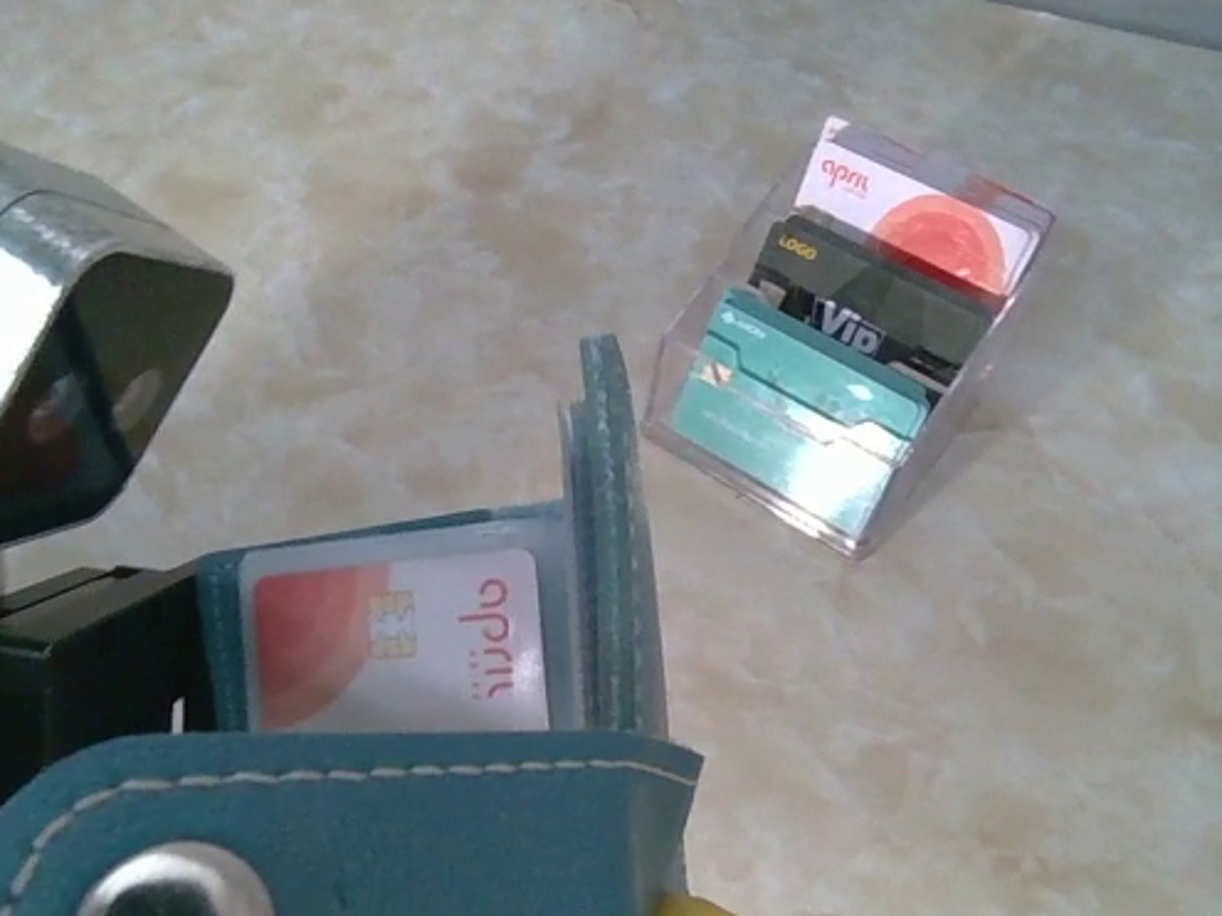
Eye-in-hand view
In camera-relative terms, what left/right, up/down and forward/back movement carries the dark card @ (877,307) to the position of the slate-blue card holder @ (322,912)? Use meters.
left: 0.112 meters, down: 0.121 meters, back: 0.300 meters
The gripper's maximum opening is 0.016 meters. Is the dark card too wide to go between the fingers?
yep
